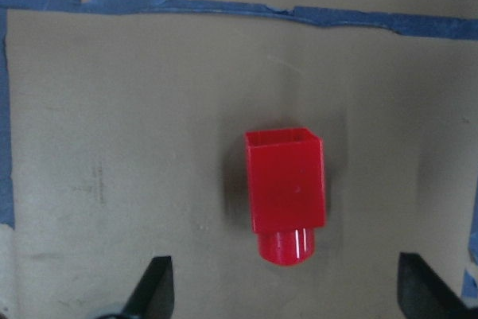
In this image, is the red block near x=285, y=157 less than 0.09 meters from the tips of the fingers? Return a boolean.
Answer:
true
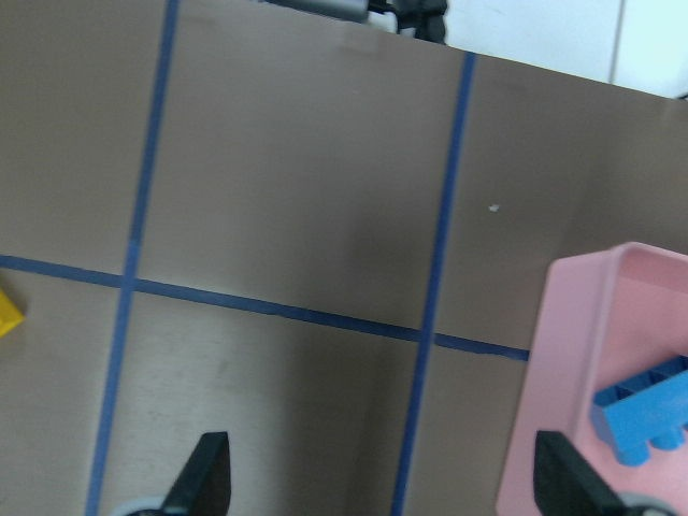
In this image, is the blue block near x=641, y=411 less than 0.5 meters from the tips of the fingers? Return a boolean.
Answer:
true
